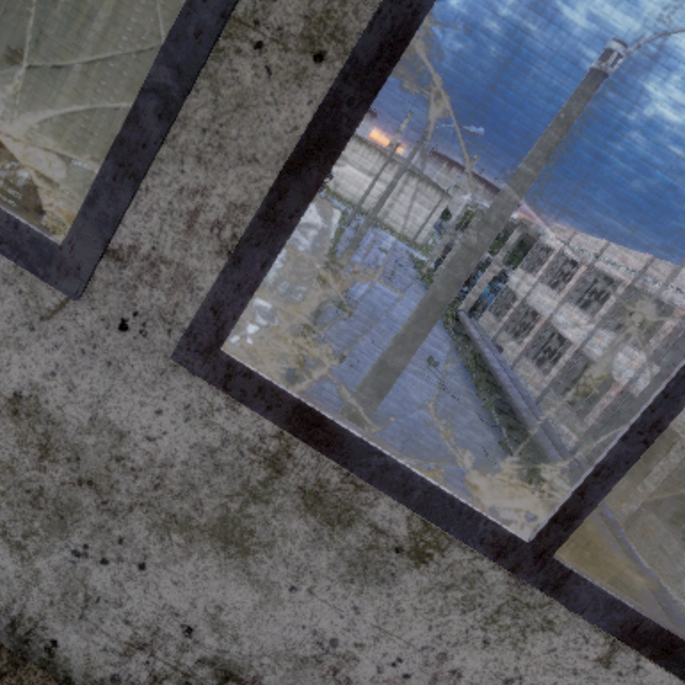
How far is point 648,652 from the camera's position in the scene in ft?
4.02

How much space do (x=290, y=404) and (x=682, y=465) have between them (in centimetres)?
1984

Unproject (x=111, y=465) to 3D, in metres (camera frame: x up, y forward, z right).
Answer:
(-0.24, 1.14, -0.47)

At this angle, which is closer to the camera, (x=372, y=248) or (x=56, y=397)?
(x=56, y=397)

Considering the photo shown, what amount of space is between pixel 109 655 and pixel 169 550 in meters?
0.31

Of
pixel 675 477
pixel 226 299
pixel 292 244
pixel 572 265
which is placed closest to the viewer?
pixel 226 299

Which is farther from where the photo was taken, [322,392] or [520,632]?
[322,392]

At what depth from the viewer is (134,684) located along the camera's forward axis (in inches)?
51.5

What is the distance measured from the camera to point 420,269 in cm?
5281

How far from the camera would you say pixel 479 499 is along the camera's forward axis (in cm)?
1659

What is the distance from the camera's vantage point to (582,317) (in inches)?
1094

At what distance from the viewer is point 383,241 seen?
59.5m

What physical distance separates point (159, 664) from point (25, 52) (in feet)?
108

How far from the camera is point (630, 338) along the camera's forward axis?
40.1 meters

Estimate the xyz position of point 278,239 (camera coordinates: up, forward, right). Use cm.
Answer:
(19, 99, -12)

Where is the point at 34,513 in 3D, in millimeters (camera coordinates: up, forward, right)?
(-350, 1183, -645)

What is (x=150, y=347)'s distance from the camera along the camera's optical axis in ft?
3.47

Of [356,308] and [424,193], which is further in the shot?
[424,193]

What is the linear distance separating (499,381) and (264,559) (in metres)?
26.4

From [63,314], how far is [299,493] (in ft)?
1.87

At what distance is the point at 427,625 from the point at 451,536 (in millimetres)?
205

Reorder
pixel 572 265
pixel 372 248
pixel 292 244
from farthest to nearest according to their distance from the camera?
1. pixel 372 248
2. pixel 572 265
3. pixel 292 244

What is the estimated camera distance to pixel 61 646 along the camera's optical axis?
1286 mm
